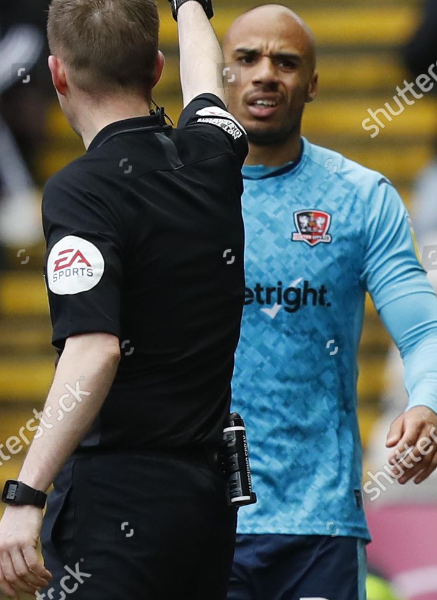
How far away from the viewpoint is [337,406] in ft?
22.8

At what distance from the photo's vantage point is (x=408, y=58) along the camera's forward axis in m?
14.2

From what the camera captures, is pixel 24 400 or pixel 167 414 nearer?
pixel 167 414

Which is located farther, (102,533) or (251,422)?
(251,422)

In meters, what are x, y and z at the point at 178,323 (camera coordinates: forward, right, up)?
(5.26, -0.07, -0.04)

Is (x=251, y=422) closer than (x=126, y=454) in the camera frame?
No

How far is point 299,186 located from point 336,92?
823cm

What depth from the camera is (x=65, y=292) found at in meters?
5.01

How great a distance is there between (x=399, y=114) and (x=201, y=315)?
1000cm

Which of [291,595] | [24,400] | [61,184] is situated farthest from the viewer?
[24,400]

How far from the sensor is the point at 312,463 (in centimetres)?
686

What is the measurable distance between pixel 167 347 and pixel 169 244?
0.17 m

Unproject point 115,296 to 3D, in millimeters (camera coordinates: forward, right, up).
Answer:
(5036, -165, 5)

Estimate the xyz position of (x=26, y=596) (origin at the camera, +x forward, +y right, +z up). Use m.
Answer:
(12.65, -0.78, -1.20)

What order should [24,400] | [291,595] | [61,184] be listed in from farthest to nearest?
1. [24,400]
2. [291,595]
3. [61,184]

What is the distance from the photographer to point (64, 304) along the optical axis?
16.5ft

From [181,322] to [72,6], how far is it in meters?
0.57

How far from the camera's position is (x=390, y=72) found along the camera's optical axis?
15.4 meters

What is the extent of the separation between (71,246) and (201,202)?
0.38 m

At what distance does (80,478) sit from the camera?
5.21 meters

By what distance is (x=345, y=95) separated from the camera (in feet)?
50.5

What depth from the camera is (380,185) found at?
7.18 meters

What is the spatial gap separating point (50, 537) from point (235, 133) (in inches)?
33.8
